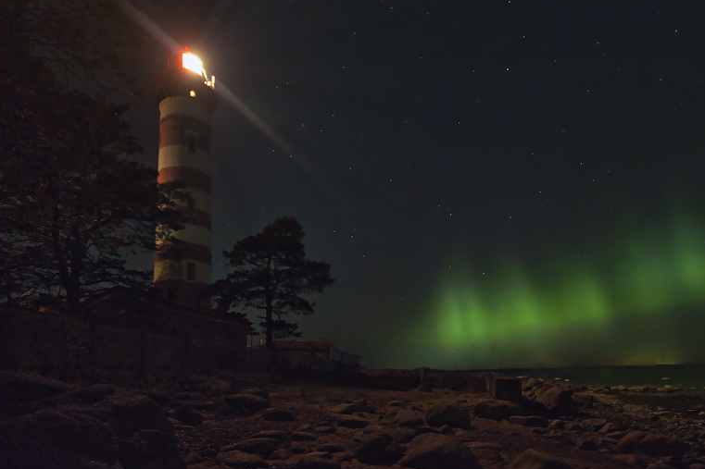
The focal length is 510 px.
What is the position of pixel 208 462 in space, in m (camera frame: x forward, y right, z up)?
(8.90, -2.33, -3.77)

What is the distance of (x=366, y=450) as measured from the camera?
32.9 ft

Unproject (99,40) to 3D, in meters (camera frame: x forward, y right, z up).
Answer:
(7.76, -3.67, 2.88)

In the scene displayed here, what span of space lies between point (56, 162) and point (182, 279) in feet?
107

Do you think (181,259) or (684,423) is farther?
(181,259)

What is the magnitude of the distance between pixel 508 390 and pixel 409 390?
11.5m

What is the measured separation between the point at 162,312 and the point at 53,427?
25271 millimetres

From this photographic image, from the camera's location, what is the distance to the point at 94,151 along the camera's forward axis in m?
8.08

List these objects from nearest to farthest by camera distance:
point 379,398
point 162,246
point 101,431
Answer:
point 101,431
point 379,398
point 162,246

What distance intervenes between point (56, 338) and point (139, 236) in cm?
1166

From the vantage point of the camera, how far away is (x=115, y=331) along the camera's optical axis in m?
19.5

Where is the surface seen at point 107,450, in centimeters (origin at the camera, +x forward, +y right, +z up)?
(653, -288, -258)

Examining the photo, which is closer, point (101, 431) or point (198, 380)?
point (101, 431)

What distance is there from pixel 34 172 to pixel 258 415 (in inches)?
328

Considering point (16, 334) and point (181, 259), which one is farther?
point (181, 259)

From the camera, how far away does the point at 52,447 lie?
234 inches

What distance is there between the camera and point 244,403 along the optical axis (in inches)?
551

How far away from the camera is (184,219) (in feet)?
133

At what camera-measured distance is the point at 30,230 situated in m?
7.22

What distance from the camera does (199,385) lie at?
61.9 ft

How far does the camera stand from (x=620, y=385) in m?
63.4

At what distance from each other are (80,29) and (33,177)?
223cm

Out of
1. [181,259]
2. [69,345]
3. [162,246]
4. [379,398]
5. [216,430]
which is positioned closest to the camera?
[216,430]
